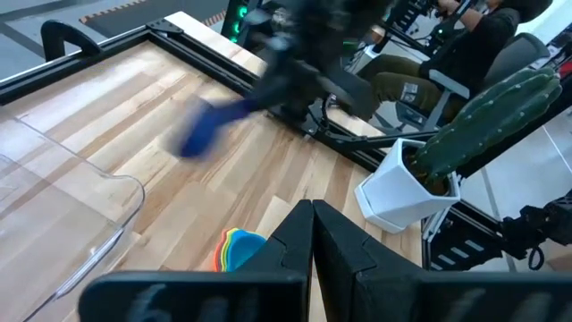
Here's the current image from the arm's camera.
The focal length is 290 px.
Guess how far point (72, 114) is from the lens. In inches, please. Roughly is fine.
18 inches.
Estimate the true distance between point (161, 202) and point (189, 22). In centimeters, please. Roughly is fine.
53 centimeters.
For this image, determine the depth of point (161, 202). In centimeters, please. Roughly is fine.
42 centimeters.
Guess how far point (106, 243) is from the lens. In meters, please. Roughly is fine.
0.36 meters.
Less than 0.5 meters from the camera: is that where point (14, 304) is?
Yes.
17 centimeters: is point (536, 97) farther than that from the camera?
Yes.
